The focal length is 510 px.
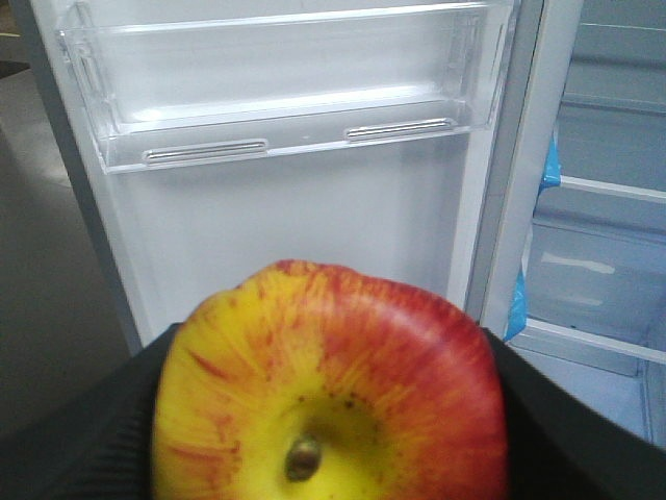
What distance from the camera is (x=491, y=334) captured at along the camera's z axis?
0.344 ft

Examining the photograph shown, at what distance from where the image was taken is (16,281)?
6.422 ft

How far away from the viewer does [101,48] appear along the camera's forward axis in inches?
13.55

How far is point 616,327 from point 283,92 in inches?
41.81

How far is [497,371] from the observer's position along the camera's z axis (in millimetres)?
93

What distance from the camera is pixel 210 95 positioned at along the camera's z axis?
0.39 m

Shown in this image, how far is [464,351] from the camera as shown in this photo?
90 mm

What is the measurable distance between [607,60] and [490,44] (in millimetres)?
627

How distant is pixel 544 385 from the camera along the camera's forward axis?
9.2cm

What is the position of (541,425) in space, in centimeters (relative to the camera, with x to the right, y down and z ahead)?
(3.1, 2.9, 7.7)

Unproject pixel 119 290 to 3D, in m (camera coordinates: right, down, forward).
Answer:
(-0.185, 0.050, 0.452)

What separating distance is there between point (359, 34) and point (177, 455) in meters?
0.36

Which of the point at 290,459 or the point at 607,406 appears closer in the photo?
the point at 290,459

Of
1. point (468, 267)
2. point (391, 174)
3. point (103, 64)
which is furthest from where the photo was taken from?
point (468, 267)

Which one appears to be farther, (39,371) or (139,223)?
(39,371)

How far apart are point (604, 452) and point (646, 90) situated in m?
0.98

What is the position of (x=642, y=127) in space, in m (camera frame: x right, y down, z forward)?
(0.547, -0.185, 0.913)

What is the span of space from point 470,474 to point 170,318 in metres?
0.44

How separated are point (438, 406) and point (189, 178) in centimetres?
36.6

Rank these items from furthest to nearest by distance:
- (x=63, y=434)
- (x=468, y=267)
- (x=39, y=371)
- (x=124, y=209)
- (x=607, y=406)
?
(x=39, y=371), (x=607, y=406), (x=468, y=267), (x=124, y=209), (x=63, y=434)

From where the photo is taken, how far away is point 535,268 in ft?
3.72

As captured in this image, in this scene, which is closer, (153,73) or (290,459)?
(290,459)

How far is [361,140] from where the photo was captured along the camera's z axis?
13.96 inches
